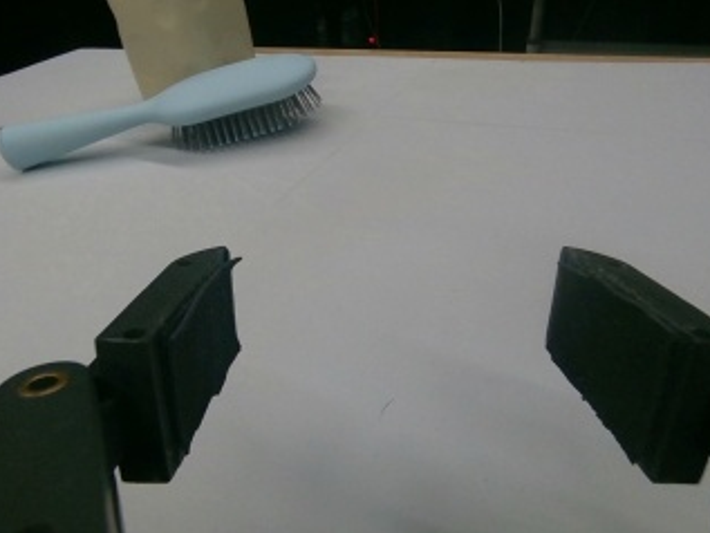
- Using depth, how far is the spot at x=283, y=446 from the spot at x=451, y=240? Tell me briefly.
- I get 12.1 cm.
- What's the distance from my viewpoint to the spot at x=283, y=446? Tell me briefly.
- The spot at x=283, y=446 sits about 14.8 cm away.
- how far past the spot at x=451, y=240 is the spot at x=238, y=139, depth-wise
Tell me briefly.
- I'd say 11.9 cm.
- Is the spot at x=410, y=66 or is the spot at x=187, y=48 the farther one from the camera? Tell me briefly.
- The more distant is the spot at x=410, y=66.
